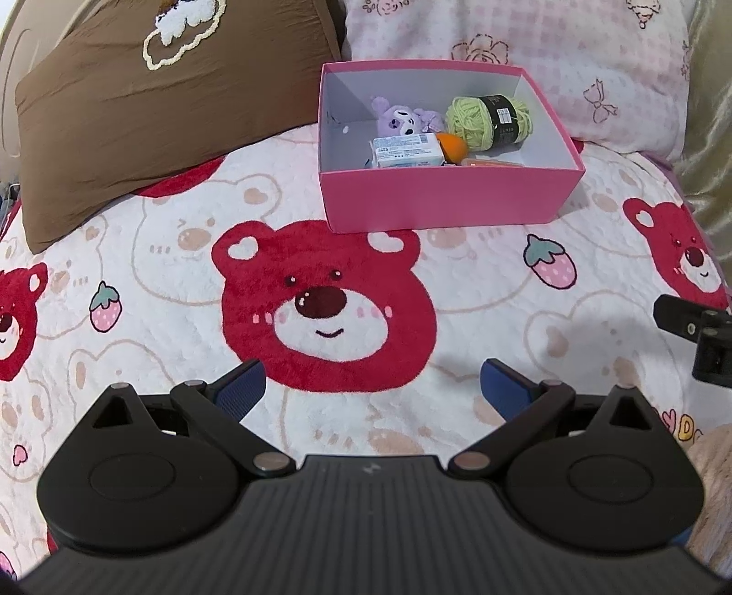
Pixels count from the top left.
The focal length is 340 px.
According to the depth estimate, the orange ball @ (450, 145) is 40.6 cm from the camera.
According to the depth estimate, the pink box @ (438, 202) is 35.0 cm from the camera.
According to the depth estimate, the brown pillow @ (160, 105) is 36.7 cm from the camera.
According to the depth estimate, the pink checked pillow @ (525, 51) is 38.4 cm from the camera.
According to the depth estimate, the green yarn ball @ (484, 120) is 39.1 cm from the camera.
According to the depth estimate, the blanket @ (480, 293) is 36.3 cm from the camera.
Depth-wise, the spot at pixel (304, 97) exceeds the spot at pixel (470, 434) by 14.1 cm.
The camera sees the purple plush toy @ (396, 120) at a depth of 42.1 cm.
